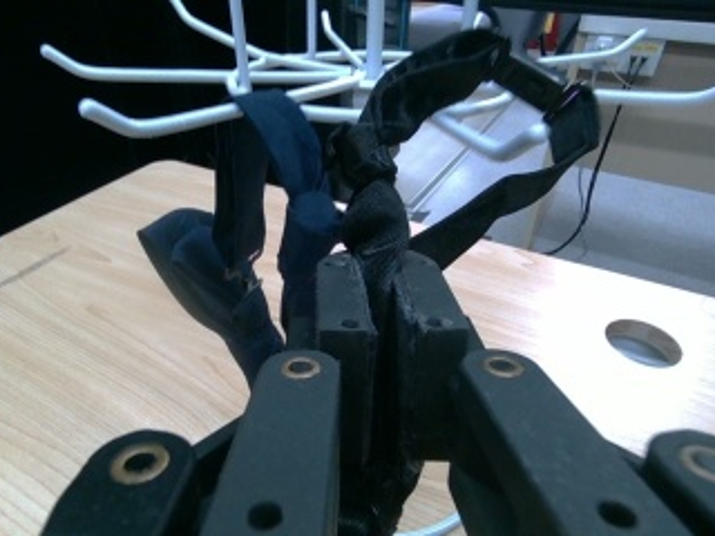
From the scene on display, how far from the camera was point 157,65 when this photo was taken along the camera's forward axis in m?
1.278

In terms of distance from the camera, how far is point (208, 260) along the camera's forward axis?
0.517ft

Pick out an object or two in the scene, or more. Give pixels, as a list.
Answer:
- black fabric band [369, 206]
- dark blue band [258, 188]

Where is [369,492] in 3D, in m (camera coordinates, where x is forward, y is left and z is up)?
(0.086, -0.002, -0.040)

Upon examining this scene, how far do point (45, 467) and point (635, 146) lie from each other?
57.49 inches

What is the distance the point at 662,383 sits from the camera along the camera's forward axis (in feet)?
1.080

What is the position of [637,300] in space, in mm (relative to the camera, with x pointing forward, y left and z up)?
(400, -225, -26)

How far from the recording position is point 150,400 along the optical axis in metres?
0.301

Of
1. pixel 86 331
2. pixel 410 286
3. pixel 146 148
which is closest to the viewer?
pixel 410 286

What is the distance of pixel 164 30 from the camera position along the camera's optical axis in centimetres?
126.7

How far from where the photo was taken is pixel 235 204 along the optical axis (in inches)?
5.81

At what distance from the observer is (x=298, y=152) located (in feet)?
0.363

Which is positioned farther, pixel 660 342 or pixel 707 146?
pixel 707 146

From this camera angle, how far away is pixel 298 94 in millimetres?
137

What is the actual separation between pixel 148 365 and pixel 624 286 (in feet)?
1.245

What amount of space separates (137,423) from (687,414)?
13.29 inches

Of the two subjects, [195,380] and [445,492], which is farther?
[195,380]

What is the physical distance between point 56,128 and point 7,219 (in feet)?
0.779
